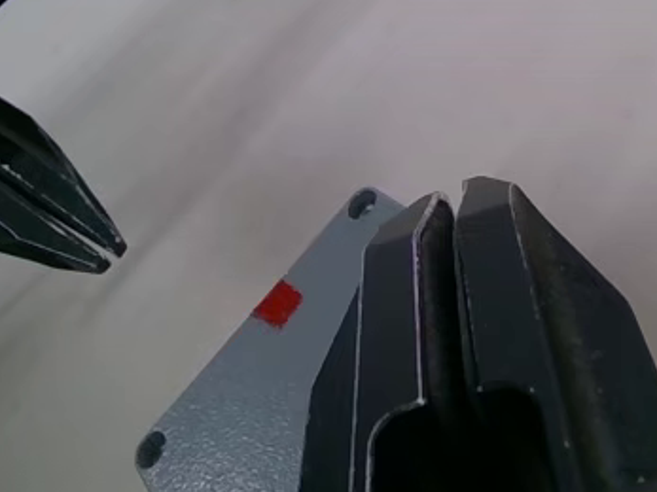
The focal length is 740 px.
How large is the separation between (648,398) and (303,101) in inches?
8.48

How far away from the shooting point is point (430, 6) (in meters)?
0.260

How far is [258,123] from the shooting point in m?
0.278

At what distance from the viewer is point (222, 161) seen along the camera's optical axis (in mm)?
284

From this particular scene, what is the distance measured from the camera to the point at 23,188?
0.620 feet

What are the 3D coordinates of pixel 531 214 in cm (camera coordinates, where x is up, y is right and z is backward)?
(0.3, 2.2, -7.8)

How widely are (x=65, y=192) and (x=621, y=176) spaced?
0.146m

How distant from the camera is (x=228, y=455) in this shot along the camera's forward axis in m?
0.120

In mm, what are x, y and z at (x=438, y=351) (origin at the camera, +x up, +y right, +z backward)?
(-10, 10, -69)

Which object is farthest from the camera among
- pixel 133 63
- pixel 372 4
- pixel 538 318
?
pixel 133 63

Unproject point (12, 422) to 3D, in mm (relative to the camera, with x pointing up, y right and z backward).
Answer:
(-61, -110, -277)

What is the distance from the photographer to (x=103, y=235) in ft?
0.692

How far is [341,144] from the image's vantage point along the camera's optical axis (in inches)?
9.27

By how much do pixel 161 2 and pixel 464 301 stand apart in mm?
392

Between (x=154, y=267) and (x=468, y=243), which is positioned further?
(x=154, y=267)

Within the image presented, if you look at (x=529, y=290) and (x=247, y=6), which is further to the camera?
(x=247, y=6)

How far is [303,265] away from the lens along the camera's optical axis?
0.144 metres

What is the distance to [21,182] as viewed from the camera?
189 millimetres

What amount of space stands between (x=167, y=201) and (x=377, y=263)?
228 millimetres

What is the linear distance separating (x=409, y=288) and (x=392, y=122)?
159mm

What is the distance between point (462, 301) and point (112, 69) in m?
0.373

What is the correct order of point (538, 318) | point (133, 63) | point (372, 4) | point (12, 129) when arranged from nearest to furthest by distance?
1. point (538, 318)
2. point (12, 129)
3. point (372, 4)
4. point (133, 63)

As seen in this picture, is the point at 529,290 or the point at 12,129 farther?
the point at 12,129
